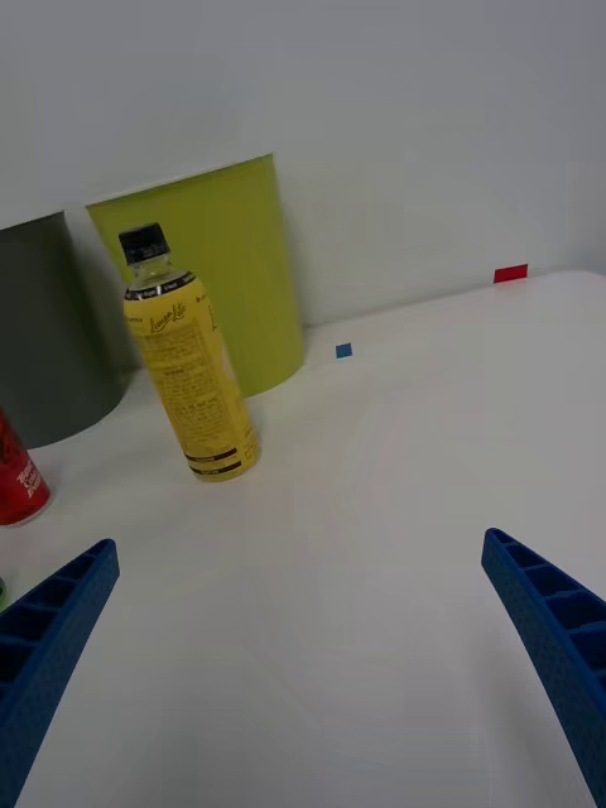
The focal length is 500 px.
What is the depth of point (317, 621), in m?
0.28
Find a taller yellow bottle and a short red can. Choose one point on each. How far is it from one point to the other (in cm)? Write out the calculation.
Taller yellow bottle: pixel (176, 326), depth ~ 35.0 cm
Short red can: pixel (22, 489), depth ~ 42.3 cm
Difference in the image plane ~ 19.9 cm
Depth difference = 42.3 - 35.0 = 7.3 cm
Straight-line distance = sqrt(difference in the image plane**2 + depth difference**2) = sqrt(19.9**2 + 7.3**2) = 21.2 cm
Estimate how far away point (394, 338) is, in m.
0.59
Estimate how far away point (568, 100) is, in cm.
55.8
